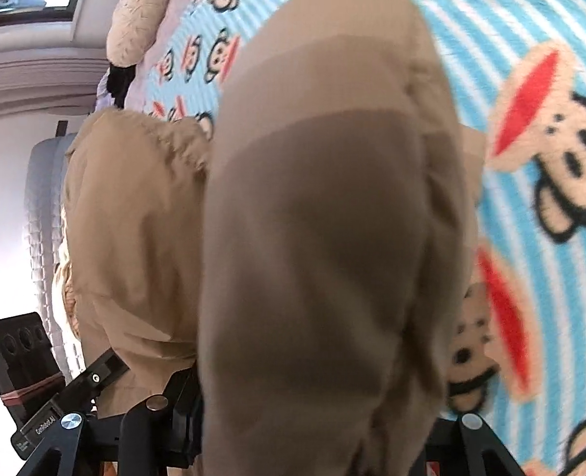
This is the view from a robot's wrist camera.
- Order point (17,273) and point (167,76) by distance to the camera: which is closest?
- point (167,76)
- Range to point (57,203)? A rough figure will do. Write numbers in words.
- one hundred twenty-eight centimetres
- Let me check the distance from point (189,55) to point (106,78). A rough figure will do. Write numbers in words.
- one hundred thirty-five centimetres
